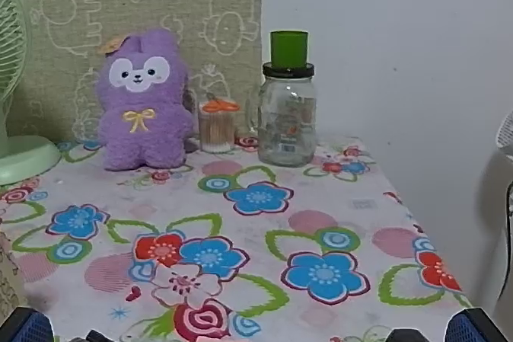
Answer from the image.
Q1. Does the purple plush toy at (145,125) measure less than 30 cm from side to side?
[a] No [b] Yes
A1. b

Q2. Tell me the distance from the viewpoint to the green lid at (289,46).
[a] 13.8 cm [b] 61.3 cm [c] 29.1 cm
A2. b

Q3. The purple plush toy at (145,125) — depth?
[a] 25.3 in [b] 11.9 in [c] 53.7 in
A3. a

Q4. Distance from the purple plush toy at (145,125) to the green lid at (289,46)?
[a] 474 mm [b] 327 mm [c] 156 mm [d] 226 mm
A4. d

